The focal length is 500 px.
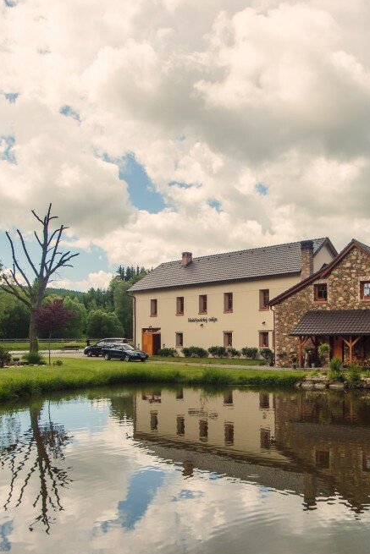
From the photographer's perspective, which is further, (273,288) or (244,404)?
(273,288)

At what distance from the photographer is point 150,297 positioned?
147 feet

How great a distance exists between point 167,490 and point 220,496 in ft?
3.43

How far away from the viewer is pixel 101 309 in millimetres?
76459

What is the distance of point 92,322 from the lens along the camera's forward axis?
6735 centimetres

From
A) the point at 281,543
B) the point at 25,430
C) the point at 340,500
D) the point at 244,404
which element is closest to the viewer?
the point at 281,543

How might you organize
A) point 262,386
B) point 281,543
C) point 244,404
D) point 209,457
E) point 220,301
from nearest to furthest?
point 281,543, point 209,457, point 244,404, point 262,386, point 220,301

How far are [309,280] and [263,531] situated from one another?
2547 cm

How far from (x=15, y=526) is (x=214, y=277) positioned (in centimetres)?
3276

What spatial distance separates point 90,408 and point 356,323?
614 inches

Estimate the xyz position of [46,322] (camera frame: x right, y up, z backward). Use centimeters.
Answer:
(-1235, -446, -4676)

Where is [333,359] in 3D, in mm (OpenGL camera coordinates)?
(7845, -4473, -25353)

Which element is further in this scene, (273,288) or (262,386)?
(273,288)

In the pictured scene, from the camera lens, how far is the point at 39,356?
1241 inches

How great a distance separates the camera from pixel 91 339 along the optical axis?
63297mm

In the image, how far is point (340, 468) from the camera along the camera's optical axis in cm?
1039

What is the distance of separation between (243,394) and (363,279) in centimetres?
1102

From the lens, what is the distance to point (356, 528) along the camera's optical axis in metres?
7.04

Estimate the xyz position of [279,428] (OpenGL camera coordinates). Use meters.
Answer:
(2.96, -4.74, -14.91)

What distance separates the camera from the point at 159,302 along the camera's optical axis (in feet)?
144

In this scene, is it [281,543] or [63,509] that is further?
[63,509]

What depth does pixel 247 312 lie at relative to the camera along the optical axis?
121 ft

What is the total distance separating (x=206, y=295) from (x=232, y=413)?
72.6 ft
